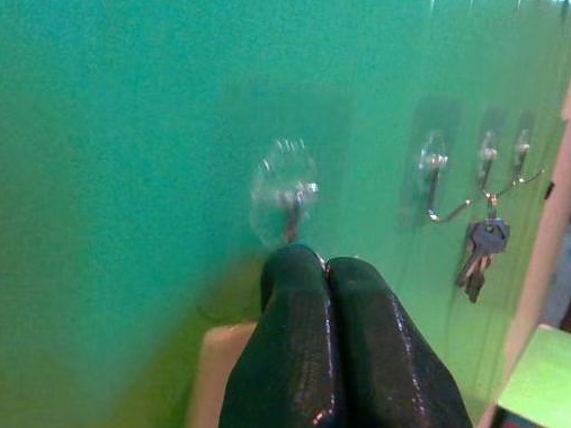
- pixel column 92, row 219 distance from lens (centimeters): 7.4
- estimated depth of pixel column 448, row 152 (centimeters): 17.4
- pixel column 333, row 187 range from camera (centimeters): 12.1
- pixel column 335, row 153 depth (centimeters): 11.8
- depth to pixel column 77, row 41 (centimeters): 6.5
